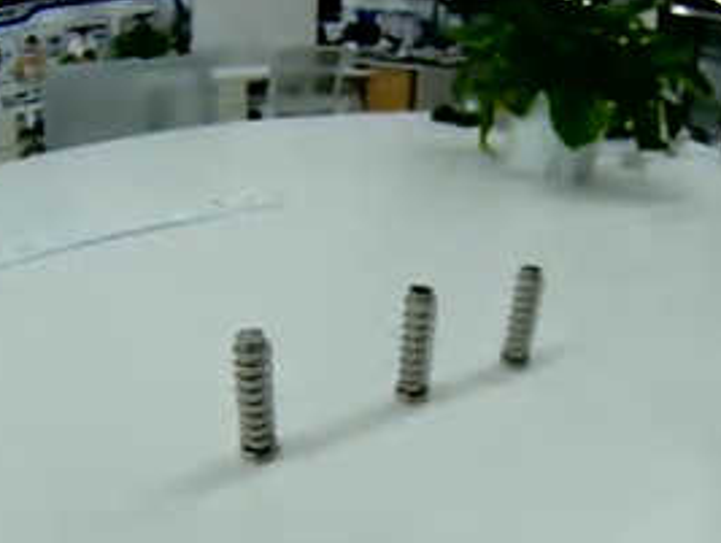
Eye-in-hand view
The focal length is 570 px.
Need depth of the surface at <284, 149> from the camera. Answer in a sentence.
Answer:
I'd say 86.5 centimetres.
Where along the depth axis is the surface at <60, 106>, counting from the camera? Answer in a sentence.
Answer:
That's 122.3 centimetres.
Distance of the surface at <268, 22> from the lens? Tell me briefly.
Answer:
531.4 centimetres.
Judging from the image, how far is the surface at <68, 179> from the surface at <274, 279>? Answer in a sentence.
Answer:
The distance is about 48.8 centimetres.
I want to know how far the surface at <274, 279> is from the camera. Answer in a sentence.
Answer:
I'd estimate 41.6 centimetres.
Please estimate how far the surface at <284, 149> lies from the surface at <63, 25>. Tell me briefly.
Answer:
Straight line: 649.9 centimetres.
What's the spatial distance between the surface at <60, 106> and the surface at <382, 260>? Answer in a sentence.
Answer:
The distance is about 114.4 centimetres.
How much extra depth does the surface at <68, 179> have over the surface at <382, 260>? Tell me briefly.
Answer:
Roughly 27.5 centimetres farther from the camera.
